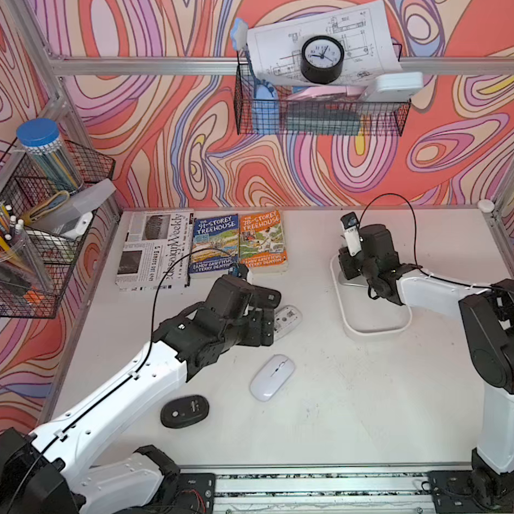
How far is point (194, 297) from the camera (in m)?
0.61
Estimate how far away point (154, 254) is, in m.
1.07
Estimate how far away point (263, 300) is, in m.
1.00
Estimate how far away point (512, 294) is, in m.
0.55
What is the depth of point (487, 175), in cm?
118.6
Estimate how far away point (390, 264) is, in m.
0.79
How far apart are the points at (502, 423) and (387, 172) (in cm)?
75.6
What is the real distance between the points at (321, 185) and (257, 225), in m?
0.23
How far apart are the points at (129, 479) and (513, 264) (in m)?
1.07
